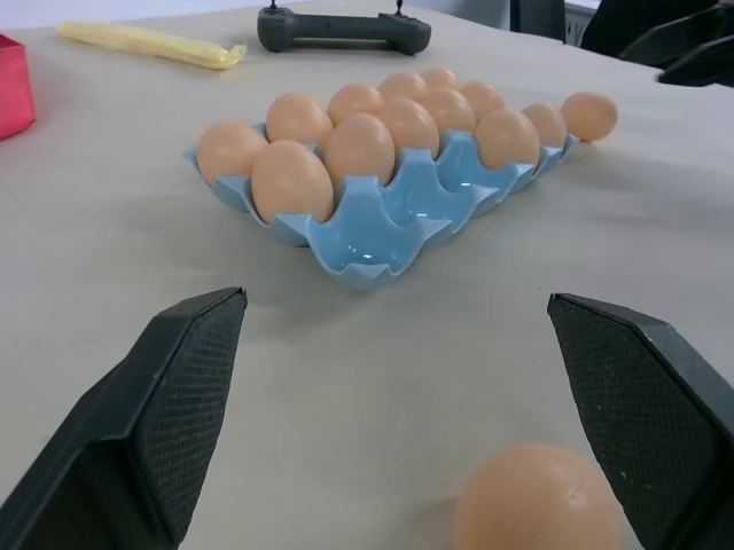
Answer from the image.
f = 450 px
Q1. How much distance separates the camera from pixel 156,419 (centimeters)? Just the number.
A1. 6.1

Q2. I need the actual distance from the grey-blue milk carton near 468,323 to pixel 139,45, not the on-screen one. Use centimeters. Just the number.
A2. not in frame

